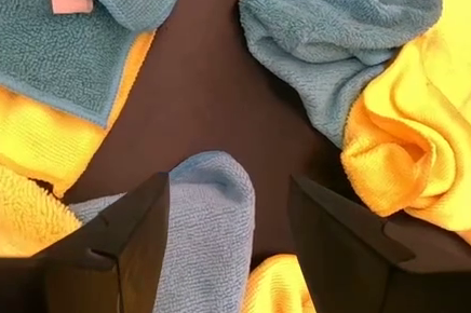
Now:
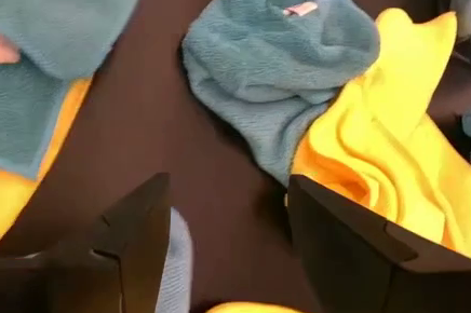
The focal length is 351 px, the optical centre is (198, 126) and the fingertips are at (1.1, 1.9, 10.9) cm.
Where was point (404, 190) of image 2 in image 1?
[462, 153]
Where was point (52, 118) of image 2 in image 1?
[119, 68]
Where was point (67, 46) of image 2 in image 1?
out of view
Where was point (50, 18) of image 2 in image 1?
out of view
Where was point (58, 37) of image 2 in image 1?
out of view
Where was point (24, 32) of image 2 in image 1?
out of view
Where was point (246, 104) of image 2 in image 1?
[303, 63]
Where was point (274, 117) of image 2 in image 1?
[330, 77]
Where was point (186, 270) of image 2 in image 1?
[251, 217]
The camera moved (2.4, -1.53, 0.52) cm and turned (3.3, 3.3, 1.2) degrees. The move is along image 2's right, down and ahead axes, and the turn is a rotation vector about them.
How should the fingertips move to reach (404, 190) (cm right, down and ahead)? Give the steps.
In image 1: (462, 153)
Lens distortion: small
Corrected for the turn = (462, 153) rotated by (-3.3, -3.3, -1.2) degrees = (434, 167)
Parallax in x = 434 - 404 = 30 px
Pixels from centre = 434 - 198 = 236 px
Depth = (focal length × move right - pixels from centre × move ahead) / parallax = (351 × 2.4 - 236 × 0.52) / 30 = (842.4 - 122.72) / 30 = 719.68 / 30 = 24.0 cm
Right of the camera = (x - centre x) × depth / focal length = (404 - 198) × 24.0 / 351 = 14.1 cm
Down from the camera = (y - centre y) × depth / focal length = (190 - 126) × 24.0 / 351 = 4.4 cm
Offset = (right, down, depth) - fingertips = (14.1, 4.4, 24.0) - (1.1, 1.9, 10.9) = (13.0, 2.5, 13.1) cm
Is that point where the fingertips would close? no
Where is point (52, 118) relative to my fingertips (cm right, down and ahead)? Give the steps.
In image 1: (119, 68)
Lens distortion: small
Corrected for the turn = (119, 68) rotated by (-3.3, -3.3, -1.2) degrees = (97, 90)
Parallax in x = 97 - 52 = 45 px
Pixels from centre = 97 - 198 = -101 px
Depth = (focal length × move right - pixels from centre × move ahead) / parallax = (351 × 2.4 - (-101) × 0.52) / 45 = (842.4 - (-52.52)) / 45 = 894.92 / 45 = 19.9 cm
Right of the camera = (x - centre x) × depth / focal length = (52 - 198) × 19.9 / 351 = -8.3 cm
Down from the camera = (y - centre y) × depth / focal length = (118 - 126) × 19.9 / 351 = -0.5 cm
Offset = (right, down, depth) - fingertips = (-8.3, -0.5, 19.9) - (1.1, 1.9, 10.9) = (-9.4, -2.4, 9.0) cm
Is that point where the fingertips would close? no
